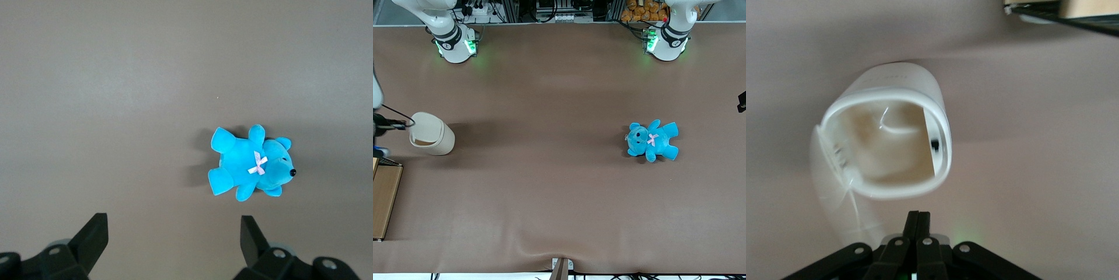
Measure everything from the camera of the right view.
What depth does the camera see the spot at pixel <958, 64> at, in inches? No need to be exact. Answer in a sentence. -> Along the camera's viewing axis, the spot at pixel <958, 64> is 13 inches out.
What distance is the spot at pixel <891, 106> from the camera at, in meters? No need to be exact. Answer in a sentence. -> The camera is separated from the spot at pixel <891, 106> by 0.36 meters.
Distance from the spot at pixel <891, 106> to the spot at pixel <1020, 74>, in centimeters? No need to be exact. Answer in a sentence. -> In the real scene, the spot at pixel <1020, 74> and the spot at pixel <891, 106> are separated by 21 centimeters, point to point.
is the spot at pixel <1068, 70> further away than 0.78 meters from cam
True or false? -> false
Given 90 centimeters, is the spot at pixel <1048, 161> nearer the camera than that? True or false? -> true
